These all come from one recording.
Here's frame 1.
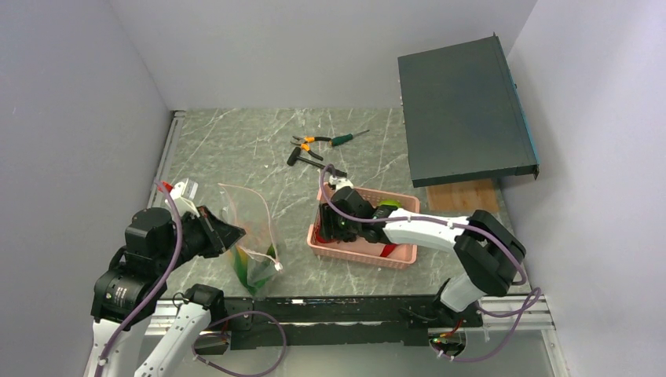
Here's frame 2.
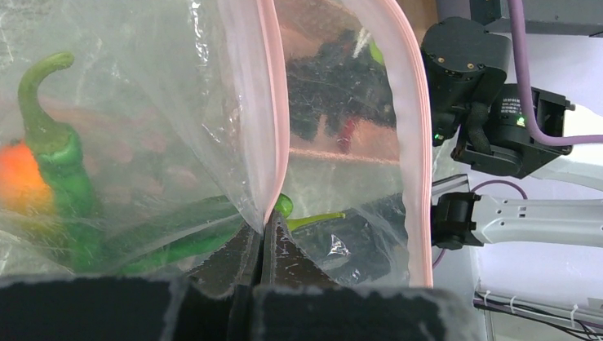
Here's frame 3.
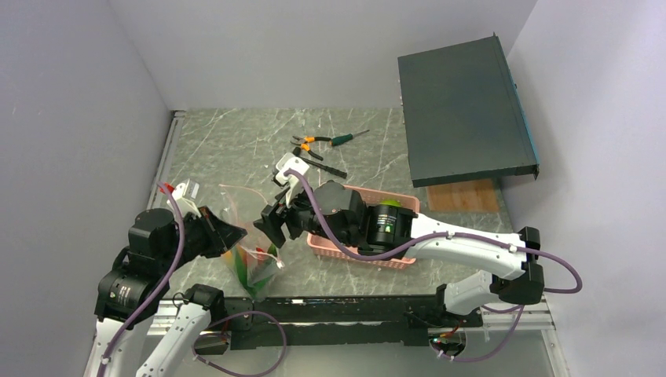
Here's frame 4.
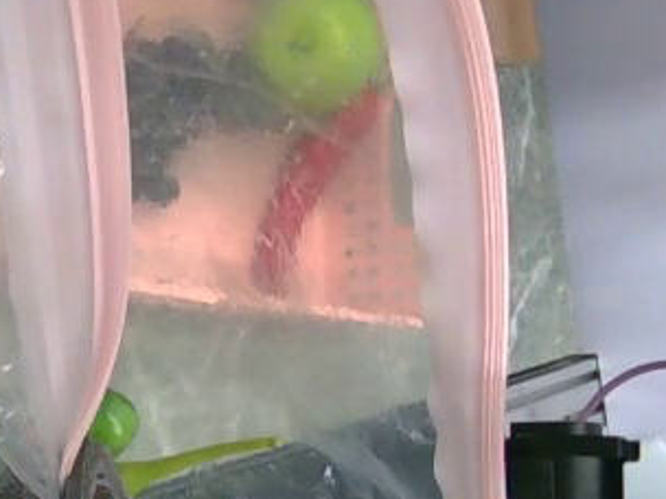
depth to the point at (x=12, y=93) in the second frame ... 30 centimeters
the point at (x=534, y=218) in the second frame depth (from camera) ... 49 centimeters
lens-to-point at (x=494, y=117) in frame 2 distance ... 34 centimeters
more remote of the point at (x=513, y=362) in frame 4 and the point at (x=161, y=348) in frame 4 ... the point at (x=513, y=362) in frame 4
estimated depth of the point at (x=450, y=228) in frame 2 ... 56 centimeters
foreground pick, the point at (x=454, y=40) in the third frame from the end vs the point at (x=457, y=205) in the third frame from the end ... the point at (x=454, y=40) in the third frame from the end
